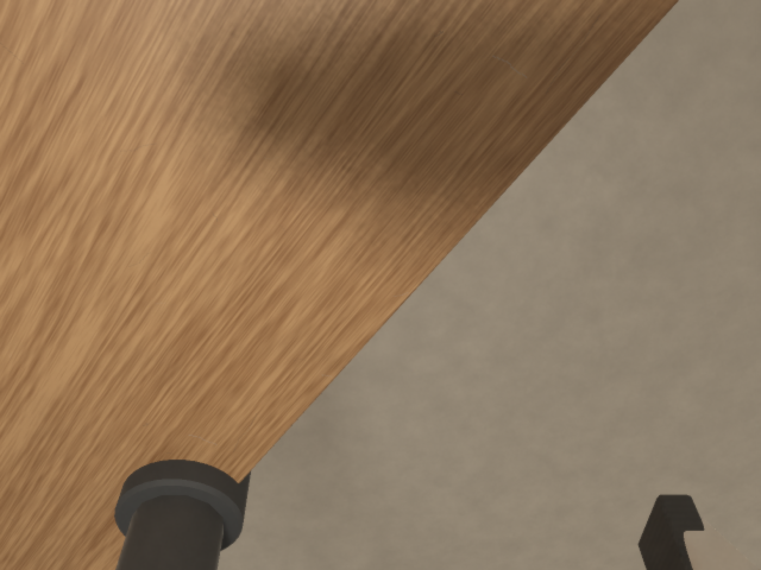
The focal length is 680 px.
To line the gripper up with the surface at (x=13, y=457), it needs to move 0.240 m to the left.
Along the tool axis, the surface at (x=88, y=29) sits beyond the tool tip by 0.254 m.
The surface at (x=86, y=177) is located 0.295 m from the end effector's fingertips.
To line the gripper up with the surface at (x=88, y=29), it needs to move 0.121 m to the left.
Counting only the direction the gripper points, the surface at (x=13, y=457) is ahead of the jaw tips by 0.237 m.
